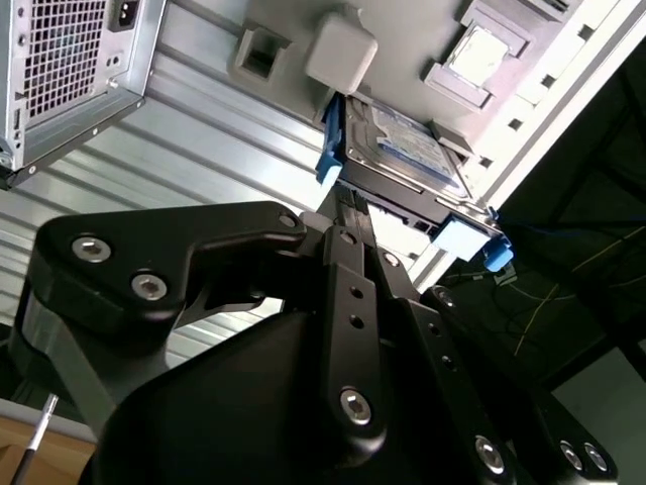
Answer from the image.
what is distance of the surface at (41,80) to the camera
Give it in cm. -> 22.0 cm
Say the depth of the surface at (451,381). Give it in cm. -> 7.9 cm
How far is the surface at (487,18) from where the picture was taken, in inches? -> 11.3 in
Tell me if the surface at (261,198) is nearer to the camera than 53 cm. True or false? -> True
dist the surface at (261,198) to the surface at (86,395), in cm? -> 33.7 cm
